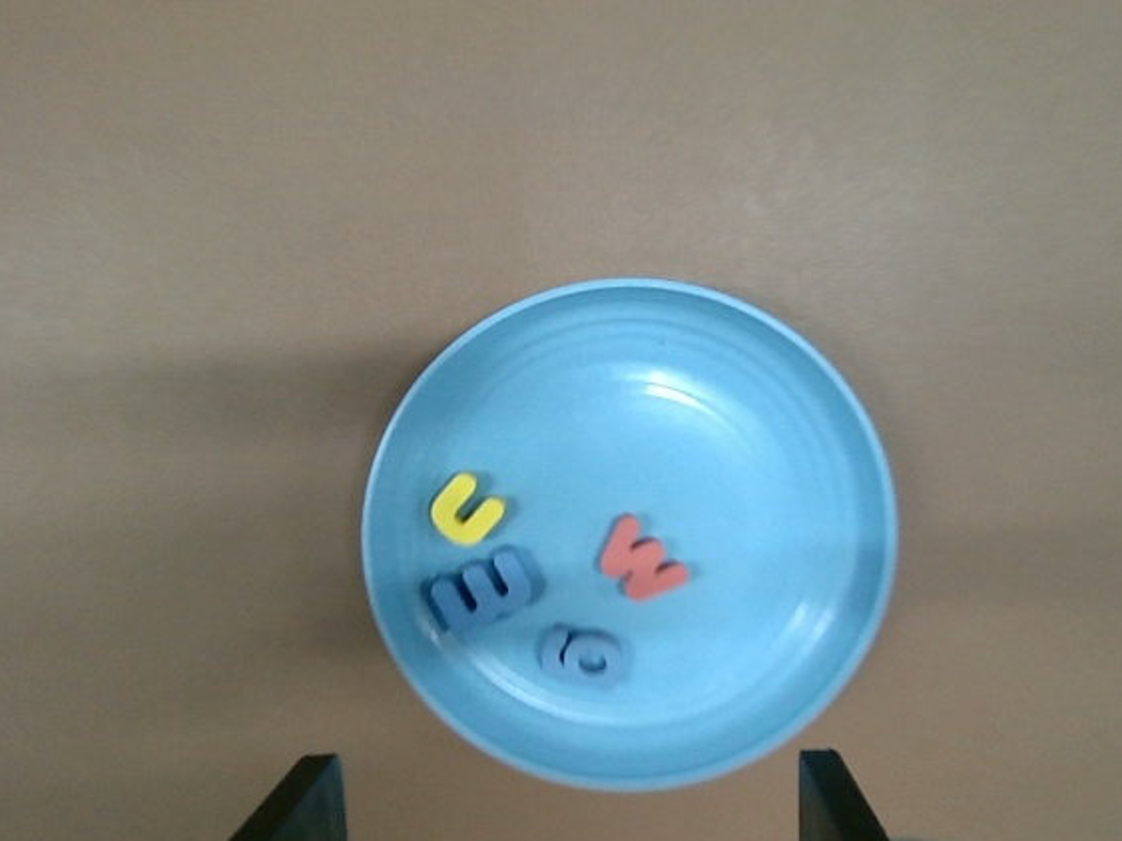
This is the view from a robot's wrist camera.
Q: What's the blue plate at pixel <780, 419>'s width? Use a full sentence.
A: The width of the blue plate at pixel <780, 419> is 19.7 cm.
